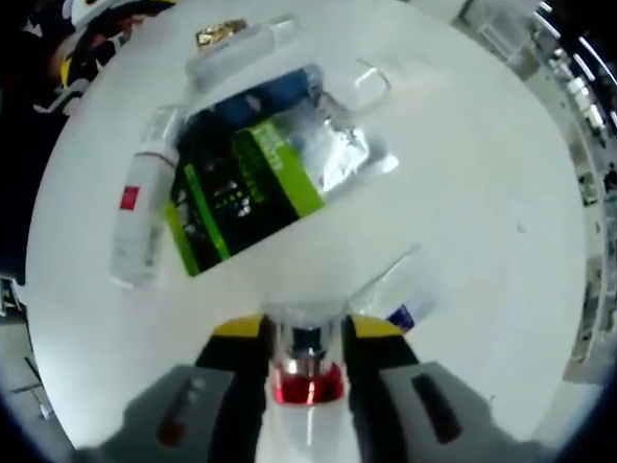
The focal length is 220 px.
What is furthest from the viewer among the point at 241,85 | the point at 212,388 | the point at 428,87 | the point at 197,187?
the point at 428,87

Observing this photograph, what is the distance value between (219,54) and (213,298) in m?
0.186

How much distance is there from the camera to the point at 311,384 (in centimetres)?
9.5

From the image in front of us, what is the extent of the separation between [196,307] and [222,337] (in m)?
0.055

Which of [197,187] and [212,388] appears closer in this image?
[212,388]

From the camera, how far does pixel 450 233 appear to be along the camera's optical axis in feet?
0.486

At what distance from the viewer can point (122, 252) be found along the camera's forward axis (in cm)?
9.3

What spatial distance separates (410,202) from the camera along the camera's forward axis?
14.8 cm

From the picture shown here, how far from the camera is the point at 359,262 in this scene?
13.8 centimetres

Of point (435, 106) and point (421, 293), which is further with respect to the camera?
point (435, 106)

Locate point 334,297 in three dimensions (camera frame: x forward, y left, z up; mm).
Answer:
(133, -16, -41)

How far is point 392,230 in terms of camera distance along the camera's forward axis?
0.143 meters

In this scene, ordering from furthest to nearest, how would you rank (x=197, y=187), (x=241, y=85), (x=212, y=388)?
(x=241, y=85) → (x=197, y=187) → (x=212, y=388)

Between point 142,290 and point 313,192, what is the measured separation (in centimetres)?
14.0

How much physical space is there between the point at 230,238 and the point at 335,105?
0.125 metres

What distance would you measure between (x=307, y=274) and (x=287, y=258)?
0.051 ft

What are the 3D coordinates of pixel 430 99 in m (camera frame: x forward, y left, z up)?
(0.170, -0.128, 0.134)

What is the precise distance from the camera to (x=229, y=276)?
128 millimetres

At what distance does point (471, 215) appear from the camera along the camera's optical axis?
0.153 m

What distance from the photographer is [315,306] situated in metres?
0.131

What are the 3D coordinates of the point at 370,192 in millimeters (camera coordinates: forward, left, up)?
(145, -42, 26)

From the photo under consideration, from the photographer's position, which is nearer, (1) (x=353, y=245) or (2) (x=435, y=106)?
(1) (x=353, y=245)

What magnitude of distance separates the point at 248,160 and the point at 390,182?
10.1cm
